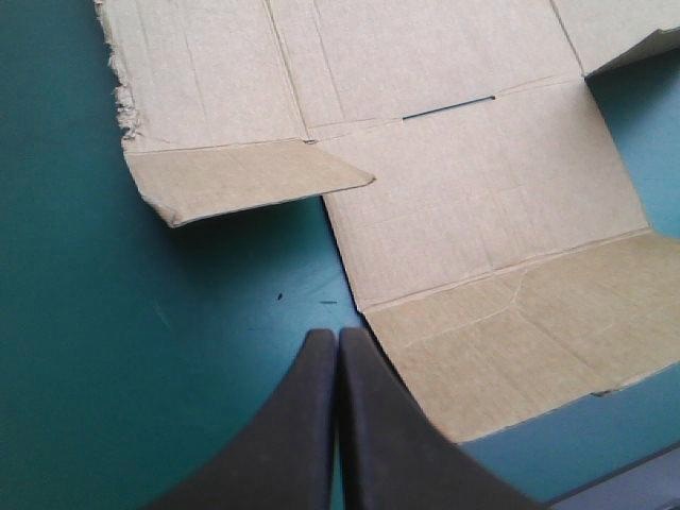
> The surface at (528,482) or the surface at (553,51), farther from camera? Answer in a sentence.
That would be the surface at (553,51).
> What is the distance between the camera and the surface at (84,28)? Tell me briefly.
12.3 inches, roughly.
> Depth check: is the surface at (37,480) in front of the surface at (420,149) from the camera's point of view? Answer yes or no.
yes
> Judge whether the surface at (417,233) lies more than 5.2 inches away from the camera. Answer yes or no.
yes
